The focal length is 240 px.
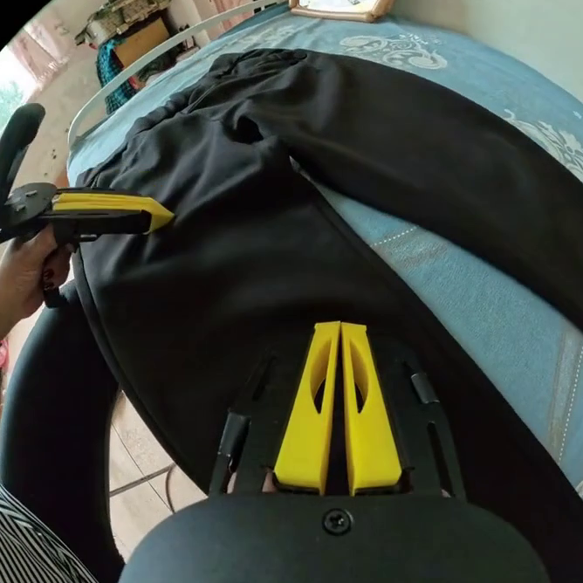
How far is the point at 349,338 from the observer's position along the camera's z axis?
106mm

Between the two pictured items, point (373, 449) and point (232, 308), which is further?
point (232, 308)

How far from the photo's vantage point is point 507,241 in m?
0.149

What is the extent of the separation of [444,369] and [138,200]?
0.956 feet

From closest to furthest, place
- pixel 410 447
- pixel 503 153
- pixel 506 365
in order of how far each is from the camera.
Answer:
pixel 410 447
pixel 506 365
pixel 503 153

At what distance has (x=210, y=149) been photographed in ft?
0.790

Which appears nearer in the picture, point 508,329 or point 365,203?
point 508,329

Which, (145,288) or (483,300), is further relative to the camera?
(145,288)

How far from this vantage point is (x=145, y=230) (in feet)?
0.718

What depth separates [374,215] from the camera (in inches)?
7.50

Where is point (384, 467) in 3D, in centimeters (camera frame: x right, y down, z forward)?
(2.4, 4.7, 5.1)

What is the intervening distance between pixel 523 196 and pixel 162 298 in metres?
0.345

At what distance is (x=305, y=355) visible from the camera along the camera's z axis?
3.78 inches

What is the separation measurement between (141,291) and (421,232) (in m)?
0.248

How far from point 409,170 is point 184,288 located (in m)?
0.218

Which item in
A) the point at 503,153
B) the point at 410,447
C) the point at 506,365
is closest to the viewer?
the point at 410,447

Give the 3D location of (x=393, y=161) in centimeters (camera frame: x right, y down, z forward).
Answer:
(8.6, -12.2, 19.6)

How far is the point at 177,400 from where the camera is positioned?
0.169 metres

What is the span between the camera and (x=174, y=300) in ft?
0.654

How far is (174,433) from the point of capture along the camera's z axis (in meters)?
0.159

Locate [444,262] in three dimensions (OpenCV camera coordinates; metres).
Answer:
(0.115, -0.026, 0.162)

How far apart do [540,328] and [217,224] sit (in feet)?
0.927

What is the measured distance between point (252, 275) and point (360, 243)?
0.085 meters
